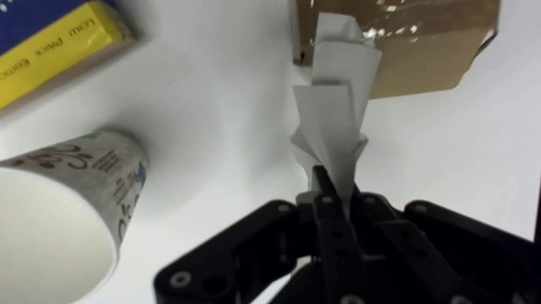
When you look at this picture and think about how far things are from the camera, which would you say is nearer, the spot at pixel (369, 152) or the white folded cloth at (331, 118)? Of the white folded cloth at (331, 118) and the spot at pixel (369, 152), the one nearer the lens is the white folded cloth at (331, 118).
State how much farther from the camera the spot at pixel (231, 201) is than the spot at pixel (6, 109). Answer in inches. Depth-wise, the spot at pixel (231, 201) exceeds the spot at pixel (6, 109) by 2.7 inches.
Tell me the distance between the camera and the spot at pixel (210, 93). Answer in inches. The distance from the camera to the spot at pixel (210, 93) is 9.9 inches.
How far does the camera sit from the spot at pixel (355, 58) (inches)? The image puts the spot at pixel (355, 58) at a depth of 6.1 inches.
